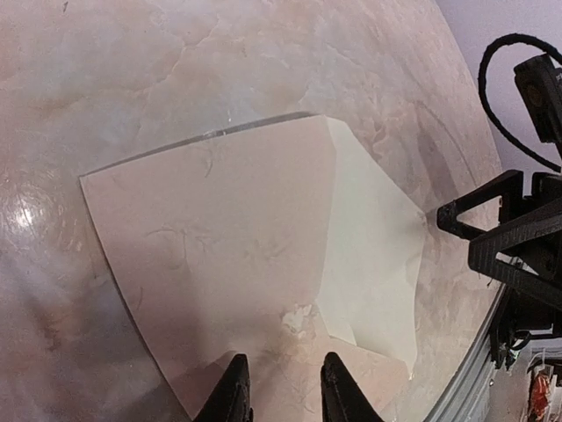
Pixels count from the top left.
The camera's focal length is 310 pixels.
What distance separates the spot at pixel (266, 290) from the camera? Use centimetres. 12.3 centimetres
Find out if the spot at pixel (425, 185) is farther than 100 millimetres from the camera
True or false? True
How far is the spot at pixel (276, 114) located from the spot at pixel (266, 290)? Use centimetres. 8.0 centimetres
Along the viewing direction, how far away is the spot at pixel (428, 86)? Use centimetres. 27.1 centimetres
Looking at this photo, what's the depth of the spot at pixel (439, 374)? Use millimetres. 205 millimetres
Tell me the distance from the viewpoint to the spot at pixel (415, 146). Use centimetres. 22.4 centimetres
